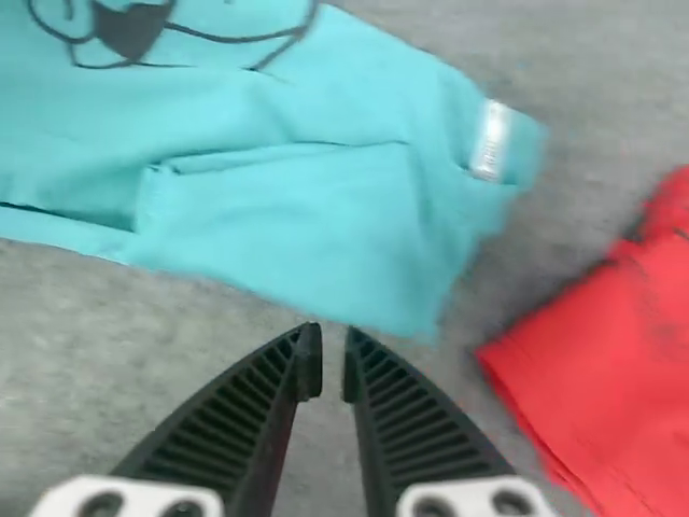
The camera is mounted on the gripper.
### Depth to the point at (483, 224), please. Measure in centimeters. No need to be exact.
23 cm

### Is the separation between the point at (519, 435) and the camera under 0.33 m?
yes

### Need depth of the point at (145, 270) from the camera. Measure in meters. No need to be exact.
0.22 m

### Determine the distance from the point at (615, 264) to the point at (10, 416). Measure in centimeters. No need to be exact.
29 cm

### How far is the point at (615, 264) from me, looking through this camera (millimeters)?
245 mm

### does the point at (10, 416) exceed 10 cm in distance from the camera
yes

